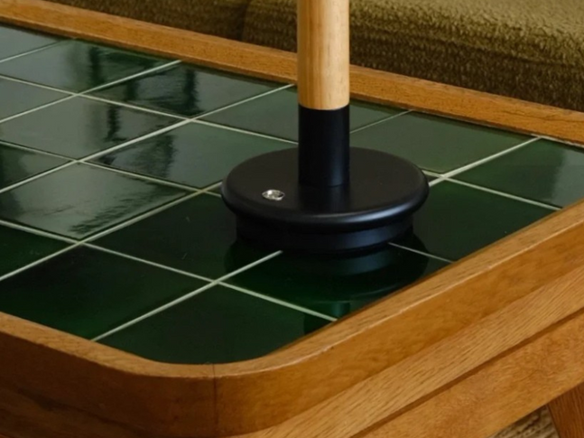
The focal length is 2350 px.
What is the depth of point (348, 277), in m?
1.326
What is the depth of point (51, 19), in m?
1.810
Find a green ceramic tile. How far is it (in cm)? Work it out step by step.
Position in the image: (214, 330)
Endpoints: (102, 340), (328, 321)
Apparent size = sqrt((328 - 102)**2 + (340 - 321)**2) = 227 px
Real size ~ 12.1 cm
Depth = focal length * real size / apparent size = 2350 * 12.1 / 227 = 125.3 cm
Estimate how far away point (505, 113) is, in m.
1.579
